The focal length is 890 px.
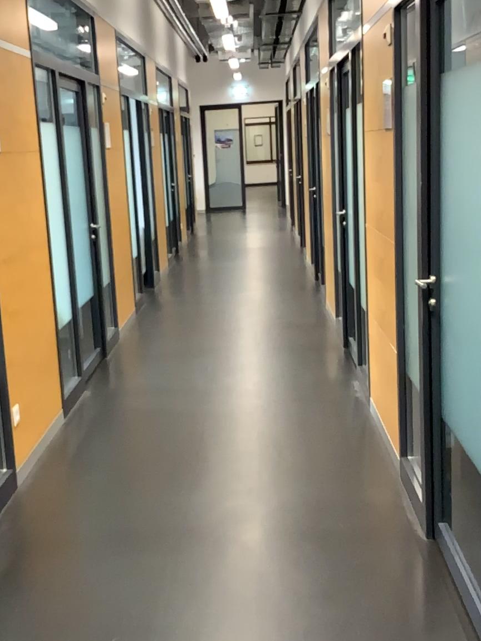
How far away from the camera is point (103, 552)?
11.4 ft

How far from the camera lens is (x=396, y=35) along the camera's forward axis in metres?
3.74

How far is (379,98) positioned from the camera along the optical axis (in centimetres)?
393

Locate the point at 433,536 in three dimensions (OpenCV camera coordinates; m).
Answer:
(0.75, 0.84, 3.54)

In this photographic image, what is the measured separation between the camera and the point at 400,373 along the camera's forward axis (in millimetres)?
4137

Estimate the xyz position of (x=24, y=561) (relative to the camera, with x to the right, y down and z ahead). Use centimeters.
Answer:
(-84, 93, 344)

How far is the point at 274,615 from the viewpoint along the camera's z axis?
9.77 ft

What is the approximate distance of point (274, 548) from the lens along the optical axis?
3.46 meters

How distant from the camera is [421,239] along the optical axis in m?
3.88

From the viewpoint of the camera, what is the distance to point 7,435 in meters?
4.24

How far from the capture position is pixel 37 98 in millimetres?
4869

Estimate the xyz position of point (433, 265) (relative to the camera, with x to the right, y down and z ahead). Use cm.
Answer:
(83, -24, 391)
